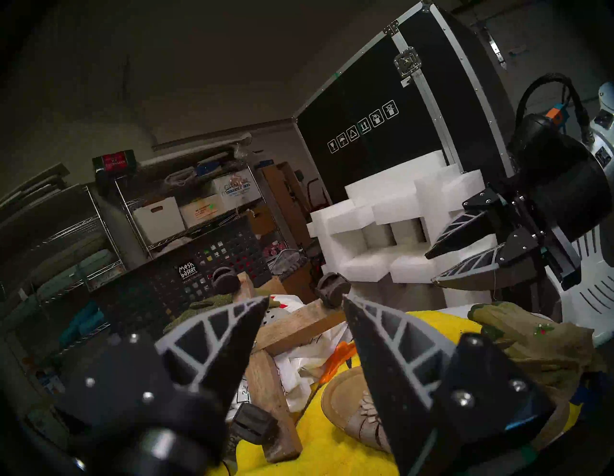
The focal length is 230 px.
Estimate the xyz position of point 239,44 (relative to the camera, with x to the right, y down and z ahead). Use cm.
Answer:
(-81.0, -233.7, 253.9)

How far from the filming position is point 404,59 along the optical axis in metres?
0.915

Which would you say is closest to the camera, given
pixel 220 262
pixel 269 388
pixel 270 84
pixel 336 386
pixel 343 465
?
pixel 343 465

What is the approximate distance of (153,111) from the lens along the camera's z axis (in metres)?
2.250

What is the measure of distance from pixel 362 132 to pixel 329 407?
1285 millimetres

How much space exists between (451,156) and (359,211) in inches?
18.66

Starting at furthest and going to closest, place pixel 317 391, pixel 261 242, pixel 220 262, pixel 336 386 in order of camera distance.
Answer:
pixel 261 242, pixel 220 262, pixel 317 391, pixel 336 386

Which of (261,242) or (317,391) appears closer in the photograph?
(317,391)

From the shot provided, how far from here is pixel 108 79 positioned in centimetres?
193.7

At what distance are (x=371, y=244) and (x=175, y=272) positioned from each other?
103.0 centimetres

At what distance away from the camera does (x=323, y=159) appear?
5.011 feet

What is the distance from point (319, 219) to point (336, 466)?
1.074m

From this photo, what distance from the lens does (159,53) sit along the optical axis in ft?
6.908

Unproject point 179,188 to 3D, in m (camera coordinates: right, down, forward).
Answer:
(-1.129, -0.426, 2.020)

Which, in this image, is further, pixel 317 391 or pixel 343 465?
pixel 317 391

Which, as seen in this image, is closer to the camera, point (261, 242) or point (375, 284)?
point (375, 284)

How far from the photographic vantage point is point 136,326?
0.543m

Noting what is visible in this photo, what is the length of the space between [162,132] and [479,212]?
2874 mm

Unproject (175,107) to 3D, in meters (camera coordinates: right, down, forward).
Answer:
(-1.454, -1.437, 2.402)

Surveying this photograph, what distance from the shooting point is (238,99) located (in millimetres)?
2902

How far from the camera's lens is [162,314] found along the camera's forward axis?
585mm

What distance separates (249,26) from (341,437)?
348.0 cm

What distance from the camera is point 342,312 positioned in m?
0.365
